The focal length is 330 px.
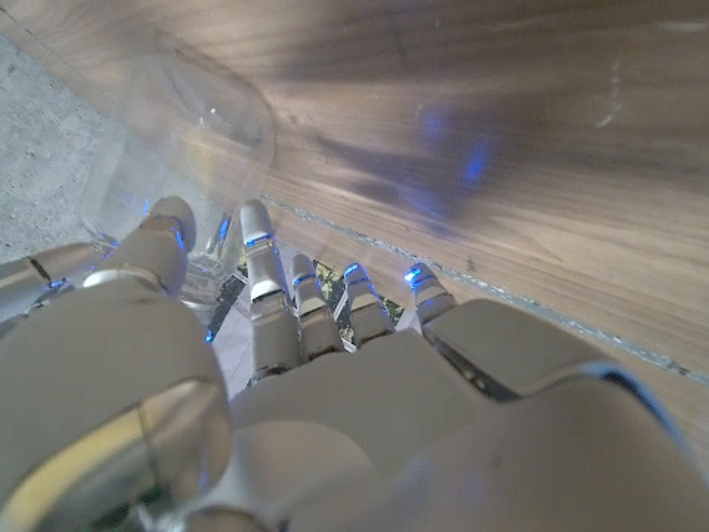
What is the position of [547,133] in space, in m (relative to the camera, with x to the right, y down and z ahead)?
(0.058, -0.037, 0.111)

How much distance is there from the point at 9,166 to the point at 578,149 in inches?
32.78

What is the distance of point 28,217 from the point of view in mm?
579

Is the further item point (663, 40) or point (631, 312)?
point (631, 312)

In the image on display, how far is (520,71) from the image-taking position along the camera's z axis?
0.10 meters

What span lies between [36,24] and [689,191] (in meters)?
0.53

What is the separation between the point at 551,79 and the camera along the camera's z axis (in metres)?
0.10

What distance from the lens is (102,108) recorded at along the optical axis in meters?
0.55

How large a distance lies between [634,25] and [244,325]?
0.72m

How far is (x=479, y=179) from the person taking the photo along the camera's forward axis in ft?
0.49

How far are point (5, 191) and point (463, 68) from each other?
81.5 centimetres

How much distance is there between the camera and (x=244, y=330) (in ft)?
2.31

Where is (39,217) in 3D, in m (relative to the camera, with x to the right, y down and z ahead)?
(-0.636, -0.090, 0.592)

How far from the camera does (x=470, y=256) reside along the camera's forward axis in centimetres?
22.5

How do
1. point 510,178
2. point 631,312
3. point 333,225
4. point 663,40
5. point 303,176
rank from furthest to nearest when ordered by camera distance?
point 333,225, point 303,176, point 631,312, point 510,178, point 663,40

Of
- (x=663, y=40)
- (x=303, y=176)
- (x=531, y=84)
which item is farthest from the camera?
(x=303, y=176)

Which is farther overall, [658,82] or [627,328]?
[627,328]

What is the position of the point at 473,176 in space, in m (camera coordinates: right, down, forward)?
(0.049, -0.035, 0.150)

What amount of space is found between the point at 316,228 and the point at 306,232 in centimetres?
6.7

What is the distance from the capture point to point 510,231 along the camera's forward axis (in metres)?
0.17

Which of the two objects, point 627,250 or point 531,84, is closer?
point 531,84

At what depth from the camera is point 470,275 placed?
25.6 cm
